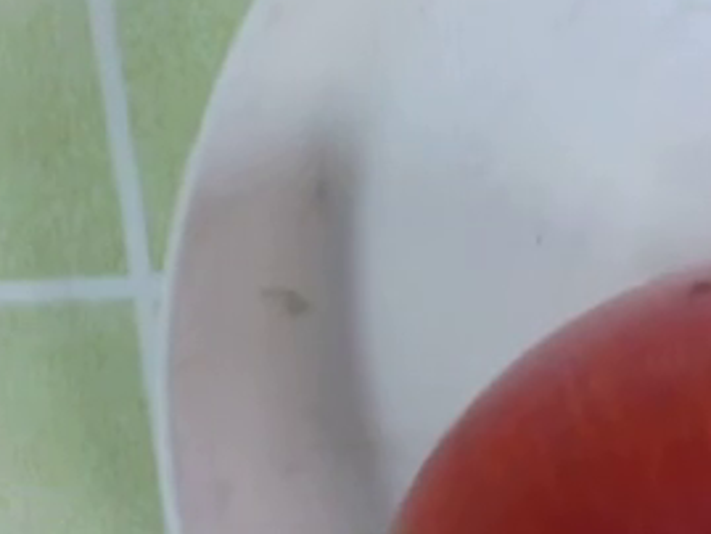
1. What is the depth value of the spot at pixel (19, 519)? I need it in centimetres. Roughly is fine.
20 cm
2. Checking: how far is the spot at pixel (683, 450) from my camera right now? I need it in centimetres. Roughly is fine.
10 cm
3. Estimate the distance between the camera and the spot at pixel (273, 244). I need it in centimetres. Roughly is fine.
18 cm
4. Please estimate how far the spot at pixel (19, 519) lies from the spot at pixel (664, 352). I need it in centimetres. Roughly is fine.
12 cm
5. Determine whether the spot at pixel (307, 339) or the spot at pixel (664, 352) is closer to the camera.
the spot at pixel (664, 352)
